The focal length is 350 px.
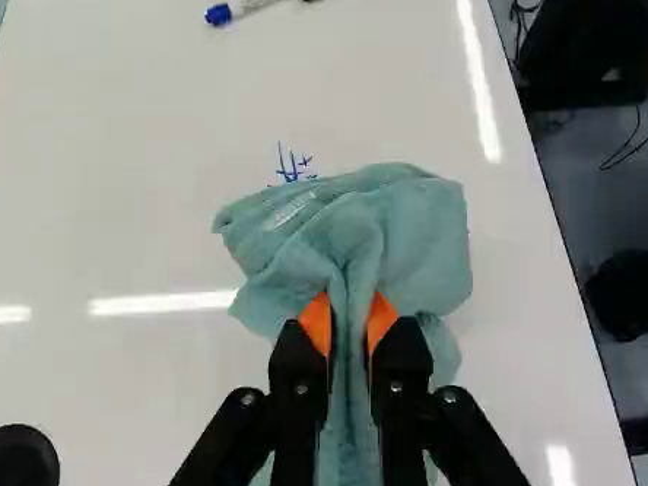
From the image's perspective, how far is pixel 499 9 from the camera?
1419 millimetres

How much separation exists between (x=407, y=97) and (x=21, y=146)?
42.3 cm

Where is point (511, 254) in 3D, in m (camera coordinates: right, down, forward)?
(0.177, 0.011, 0.318)

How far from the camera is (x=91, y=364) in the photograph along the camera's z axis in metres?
0.318

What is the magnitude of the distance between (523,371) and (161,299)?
329 millimetres

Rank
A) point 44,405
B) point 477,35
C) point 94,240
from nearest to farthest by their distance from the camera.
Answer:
point 44,405 < point 94,240 < point 477,35

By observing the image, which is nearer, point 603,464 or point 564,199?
point 603,464

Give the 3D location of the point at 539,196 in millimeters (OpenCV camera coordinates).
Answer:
(214, -46, 333)

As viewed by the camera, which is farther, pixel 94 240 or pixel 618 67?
pixel 618 67

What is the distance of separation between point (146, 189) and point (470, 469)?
0.370m

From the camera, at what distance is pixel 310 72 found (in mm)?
397

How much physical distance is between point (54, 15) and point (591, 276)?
4.521 feet

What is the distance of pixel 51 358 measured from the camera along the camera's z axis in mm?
322

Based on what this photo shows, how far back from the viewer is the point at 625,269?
0.906 metres

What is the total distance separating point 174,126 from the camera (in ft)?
1.271

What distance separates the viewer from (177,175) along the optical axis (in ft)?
1.212

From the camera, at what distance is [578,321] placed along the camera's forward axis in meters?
0.295

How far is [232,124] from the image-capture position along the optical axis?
1.257 ft

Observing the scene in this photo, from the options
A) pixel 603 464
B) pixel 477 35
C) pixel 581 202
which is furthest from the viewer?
pixel 581 202

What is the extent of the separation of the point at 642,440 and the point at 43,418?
4.272 ft

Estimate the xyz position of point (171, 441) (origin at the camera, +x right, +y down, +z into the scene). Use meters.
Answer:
(-0.126, 0.165, 0.293)

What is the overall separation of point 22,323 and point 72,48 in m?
0.321
